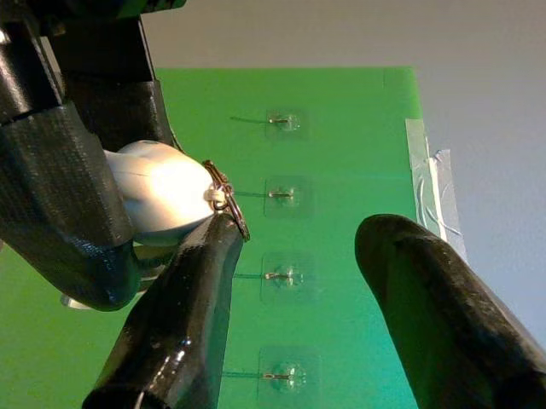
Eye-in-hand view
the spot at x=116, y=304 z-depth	4 inches
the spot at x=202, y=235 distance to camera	3 inches
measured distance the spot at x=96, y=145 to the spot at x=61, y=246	1 inch
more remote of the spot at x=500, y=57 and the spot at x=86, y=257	the spot at x=500, y=57
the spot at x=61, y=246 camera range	3 inches
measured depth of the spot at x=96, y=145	3 inches
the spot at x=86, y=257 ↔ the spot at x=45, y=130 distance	1 inch
